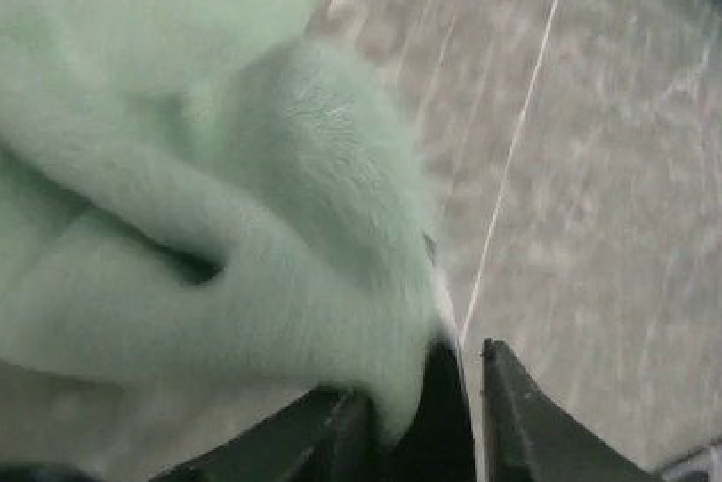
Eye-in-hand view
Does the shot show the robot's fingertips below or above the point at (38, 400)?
above
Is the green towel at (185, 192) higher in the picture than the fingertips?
yes
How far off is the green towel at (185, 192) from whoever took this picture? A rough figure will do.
173 mm
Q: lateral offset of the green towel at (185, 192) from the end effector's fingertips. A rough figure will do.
left: 64 mm
